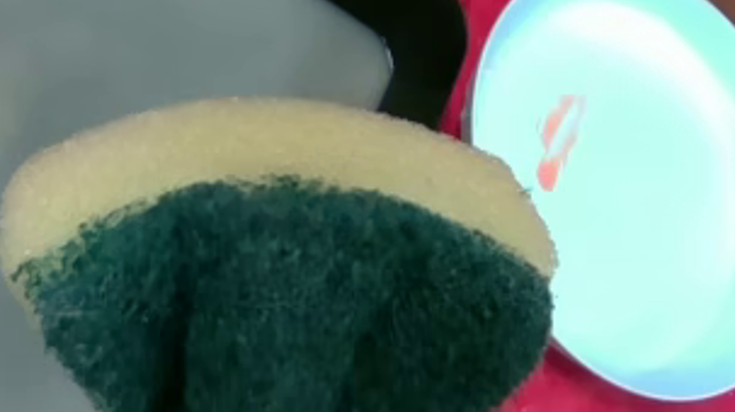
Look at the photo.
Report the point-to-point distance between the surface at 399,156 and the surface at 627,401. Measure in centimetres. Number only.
28.3

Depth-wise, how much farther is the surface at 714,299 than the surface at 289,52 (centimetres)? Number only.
6.8

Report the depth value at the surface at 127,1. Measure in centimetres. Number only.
26.1

